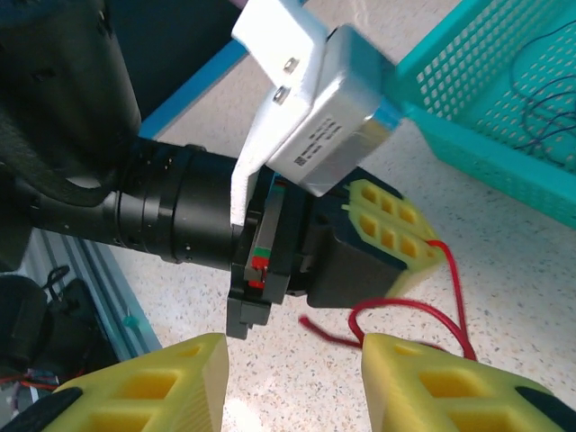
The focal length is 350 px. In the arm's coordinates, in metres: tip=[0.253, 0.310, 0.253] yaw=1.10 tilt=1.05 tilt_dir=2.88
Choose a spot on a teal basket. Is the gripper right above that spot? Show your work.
Teal basket: at (489, 126)
Where the gripper would land: (396, 408)
Gap right in the picture ~ 0.139 m
Gap up in the picture ~ 0.258 m
Picture right, in the arm's axes = (cos(yaw), sin(yaw)) = (cos(1.10), sin(1.10)) = (0.454, 0.891)
Picture up, in the arm's axes = (-sin(yaw), cos(yaw)) = (-0.891, 0.454)
Move = gap right * picture right + gap up * picture up = 0.139 * (0.454, 0.891) + 0.258 * (-0.891, 0.454) = (-0.167, 0.241) m
New position = tip + move = (0.253, 0.310) + (-0.167, 0.241) = (0.086, 0.551) m
Length of the move = sqrt((-0.167)**2 + 0.241**2) = 0.293 m
Lined up (within 0.02 m)? 0.293 >= 0.02, so no
